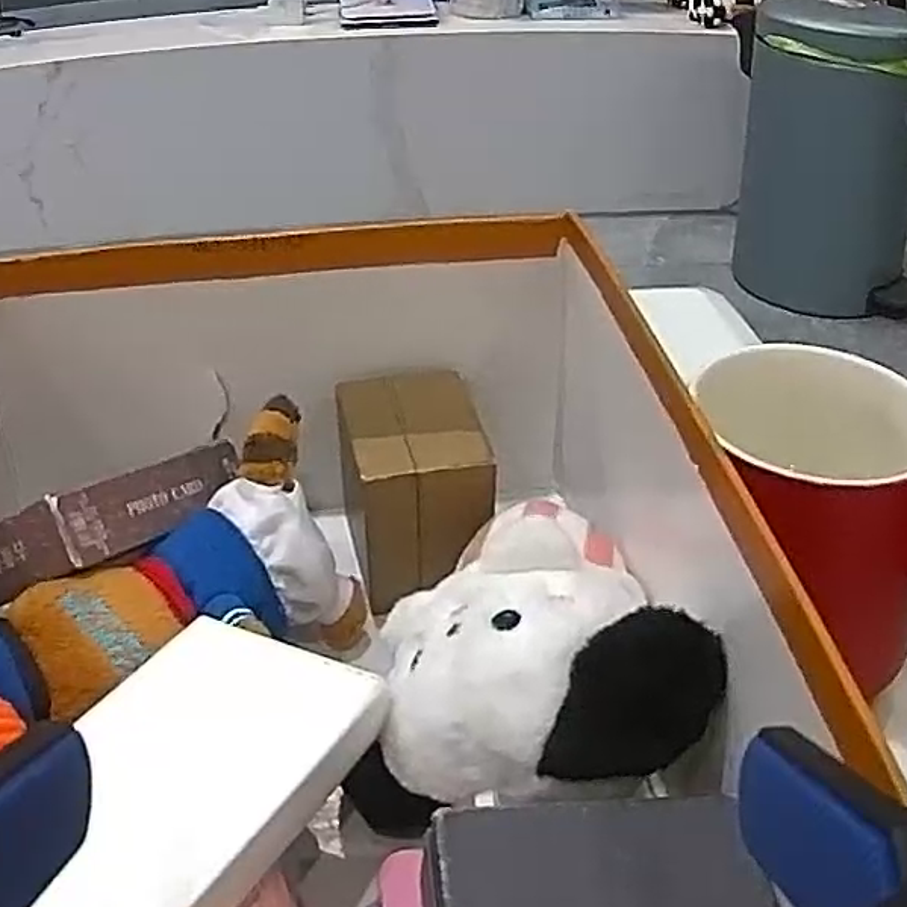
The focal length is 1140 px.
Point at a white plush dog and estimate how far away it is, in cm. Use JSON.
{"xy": [530, 659], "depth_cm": 26.2}
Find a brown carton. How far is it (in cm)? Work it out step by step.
Location: (415, 476)
Endpoints: (348, 500), (495, 475)
Apparent span = √((495 - 348)² + (500 - 475)²) = 149 px
Physical span ≈ 4.7 cm
Depth = focal length · physical span / apparent span = 1140 · 4.7 / 149 = 36.0 cm
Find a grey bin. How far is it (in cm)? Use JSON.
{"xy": [833, 143], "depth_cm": 135.3}
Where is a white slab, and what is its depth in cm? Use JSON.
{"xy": [197, 797], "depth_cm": 21.6}
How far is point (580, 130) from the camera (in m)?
1.699
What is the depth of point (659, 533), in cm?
30.9
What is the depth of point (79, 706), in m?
0.293
